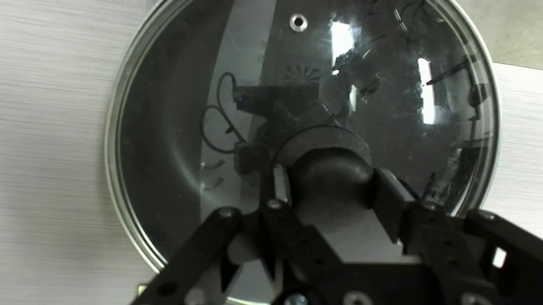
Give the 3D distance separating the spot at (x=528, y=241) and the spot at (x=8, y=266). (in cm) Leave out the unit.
42.5
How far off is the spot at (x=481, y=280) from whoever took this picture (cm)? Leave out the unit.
8.0
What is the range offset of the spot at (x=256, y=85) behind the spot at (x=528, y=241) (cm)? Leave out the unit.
9.7
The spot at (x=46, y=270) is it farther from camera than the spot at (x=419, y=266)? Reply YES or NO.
YES
